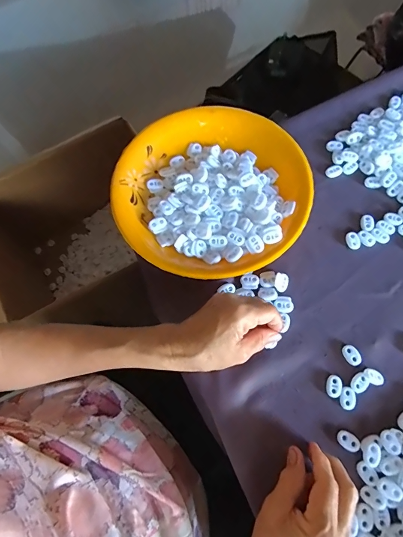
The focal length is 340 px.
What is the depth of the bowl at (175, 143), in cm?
43.0
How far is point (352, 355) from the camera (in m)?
0.368
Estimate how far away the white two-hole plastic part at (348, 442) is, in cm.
34.0
